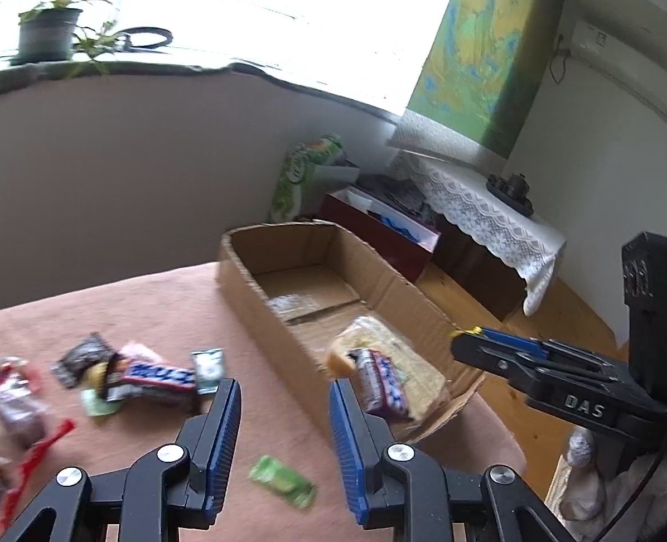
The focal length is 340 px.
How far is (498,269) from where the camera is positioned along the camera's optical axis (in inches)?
55.58

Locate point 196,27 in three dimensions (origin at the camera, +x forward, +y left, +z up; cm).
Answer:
(111.0, 53.3, 106.6)

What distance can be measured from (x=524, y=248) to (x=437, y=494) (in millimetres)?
1140

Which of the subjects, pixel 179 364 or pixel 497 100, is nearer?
pixel 179 364

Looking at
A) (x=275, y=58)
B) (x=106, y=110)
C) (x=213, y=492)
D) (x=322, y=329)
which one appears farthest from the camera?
(x=275, y=58)

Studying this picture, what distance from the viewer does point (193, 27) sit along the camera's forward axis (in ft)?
3.616

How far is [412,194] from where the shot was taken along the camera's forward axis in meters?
1.162

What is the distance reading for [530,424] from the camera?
29.30 inches

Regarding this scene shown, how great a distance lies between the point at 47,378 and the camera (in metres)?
0.190

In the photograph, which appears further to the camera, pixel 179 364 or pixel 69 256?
pixel 69 256

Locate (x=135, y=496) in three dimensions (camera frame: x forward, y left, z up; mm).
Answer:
(51, 40, -47)

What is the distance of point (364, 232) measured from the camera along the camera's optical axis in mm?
867

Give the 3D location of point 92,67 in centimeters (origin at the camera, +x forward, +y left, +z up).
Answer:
(43.2, 41.9, 39.2)

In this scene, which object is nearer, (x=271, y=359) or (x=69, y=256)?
(x=271, y=359)

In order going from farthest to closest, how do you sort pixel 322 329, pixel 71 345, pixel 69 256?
pixel 69 256 > pixel 322 329 > pixel 71 345

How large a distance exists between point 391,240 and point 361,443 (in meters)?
0.783

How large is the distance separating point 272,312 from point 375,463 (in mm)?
199

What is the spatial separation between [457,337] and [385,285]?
20.4cm

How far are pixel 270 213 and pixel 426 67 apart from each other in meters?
0.746

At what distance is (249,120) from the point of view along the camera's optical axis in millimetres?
770

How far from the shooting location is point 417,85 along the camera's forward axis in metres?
1.040

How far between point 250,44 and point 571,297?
2324mm

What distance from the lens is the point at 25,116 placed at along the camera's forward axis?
0.383m
